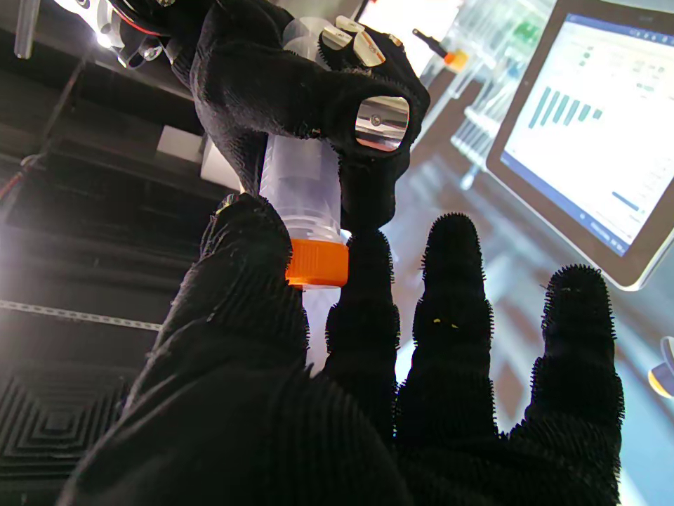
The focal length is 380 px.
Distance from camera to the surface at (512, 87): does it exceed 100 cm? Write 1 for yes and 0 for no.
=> 0
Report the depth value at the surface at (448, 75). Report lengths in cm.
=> 95.2 cm
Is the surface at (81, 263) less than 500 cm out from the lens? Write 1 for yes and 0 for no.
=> 1
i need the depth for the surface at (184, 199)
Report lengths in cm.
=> 376.6 cm
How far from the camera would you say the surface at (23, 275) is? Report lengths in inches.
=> 106.1 in
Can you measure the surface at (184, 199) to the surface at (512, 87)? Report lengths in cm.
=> 349.4 cm
